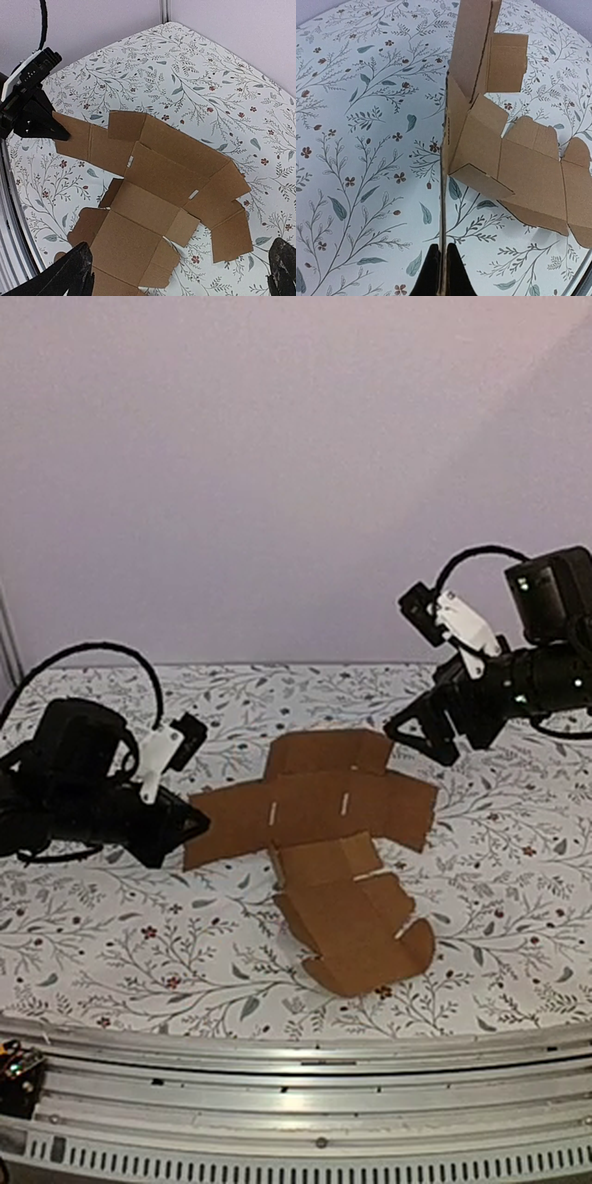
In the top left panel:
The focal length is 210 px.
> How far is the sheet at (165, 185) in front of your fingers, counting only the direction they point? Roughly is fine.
about 20 cm
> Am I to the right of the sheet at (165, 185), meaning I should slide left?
yes
